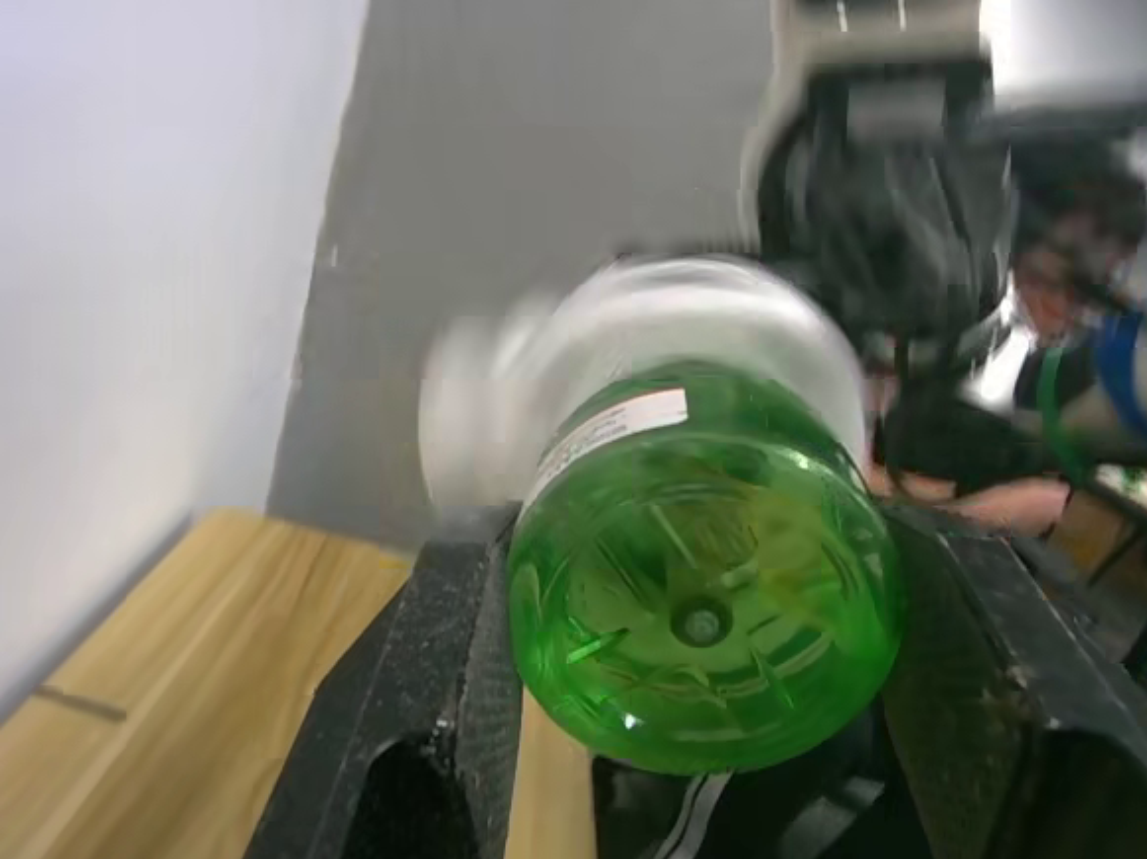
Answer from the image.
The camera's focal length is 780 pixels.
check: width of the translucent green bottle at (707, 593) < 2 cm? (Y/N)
N

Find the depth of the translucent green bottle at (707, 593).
approximately 8.3 cm

